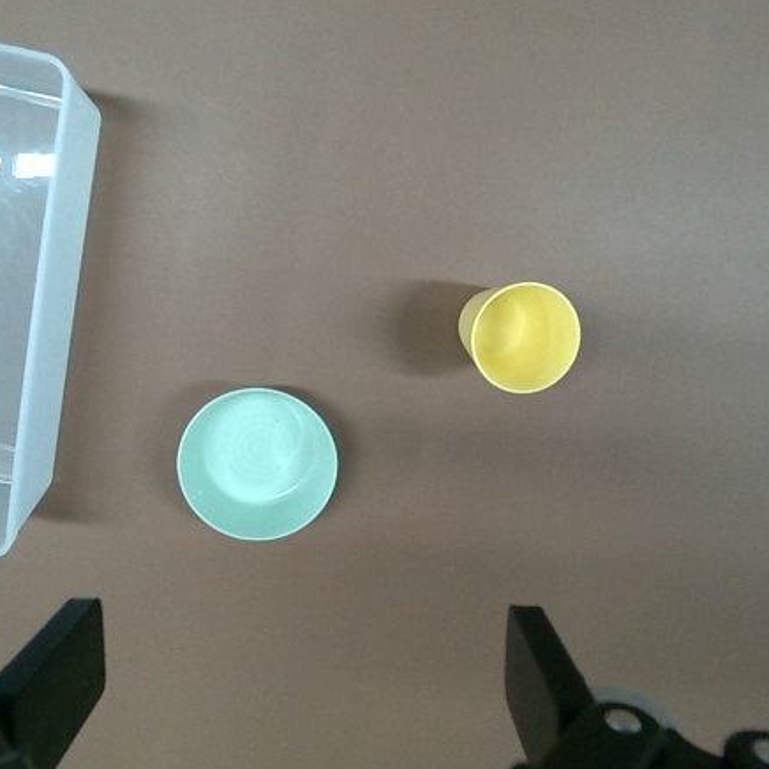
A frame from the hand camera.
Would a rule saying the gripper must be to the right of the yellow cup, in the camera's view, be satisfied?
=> no
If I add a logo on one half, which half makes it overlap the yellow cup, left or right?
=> right
